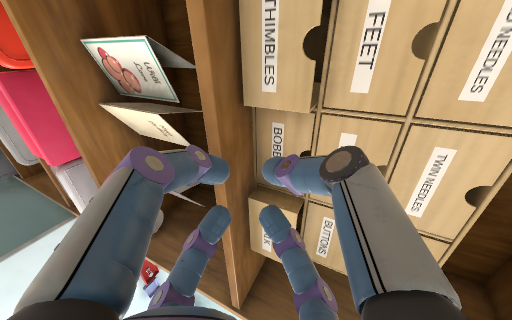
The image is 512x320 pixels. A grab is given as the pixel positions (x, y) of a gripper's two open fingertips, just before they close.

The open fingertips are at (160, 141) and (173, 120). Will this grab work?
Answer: Yes

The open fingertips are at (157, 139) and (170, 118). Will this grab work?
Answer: Yes

